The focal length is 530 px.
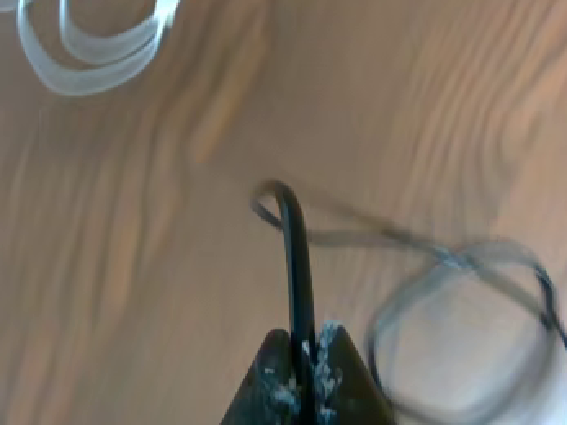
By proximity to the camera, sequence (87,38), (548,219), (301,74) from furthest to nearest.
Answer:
(87,38) > (301,74) > (548,219)

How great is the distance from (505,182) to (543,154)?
0.095ft

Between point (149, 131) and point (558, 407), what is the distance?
0.997 ft

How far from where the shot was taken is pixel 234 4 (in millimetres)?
363

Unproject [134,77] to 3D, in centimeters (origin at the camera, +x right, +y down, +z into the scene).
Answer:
(-10.2, -9.3, 36.5)

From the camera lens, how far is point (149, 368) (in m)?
0.34

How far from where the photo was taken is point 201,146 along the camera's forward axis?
0.35 metres

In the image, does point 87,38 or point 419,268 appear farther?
point 87,38

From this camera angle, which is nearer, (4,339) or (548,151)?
(548,151)

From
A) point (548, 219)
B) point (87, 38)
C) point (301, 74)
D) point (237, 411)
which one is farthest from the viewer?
point (87, 38)

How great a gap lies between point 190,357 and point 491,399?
0.597 ft

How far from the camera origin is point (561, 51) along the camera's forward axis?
328 millimetres

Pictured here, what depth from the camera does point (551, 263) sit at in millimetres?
314

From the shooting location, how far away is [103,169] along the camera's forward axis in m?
0.36

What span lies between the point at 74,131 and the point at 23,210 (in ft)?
0.21

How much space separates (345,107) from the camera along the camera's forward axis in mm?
343

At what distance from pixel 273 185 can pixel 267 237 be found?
34 millimetres

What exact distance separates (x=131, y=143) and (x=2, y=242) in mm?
110

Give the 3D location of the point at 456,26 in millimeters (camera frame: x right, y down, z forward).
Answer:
(113, -122, 340)

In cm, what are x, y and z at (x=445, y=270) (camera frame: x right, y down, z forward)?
(9.8, 3.5, 32.1)

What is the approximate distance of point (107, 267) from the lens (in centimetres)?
35.0

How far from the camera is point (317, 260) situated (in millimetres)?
332

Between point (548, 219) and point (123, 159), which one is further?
point (123, 159)
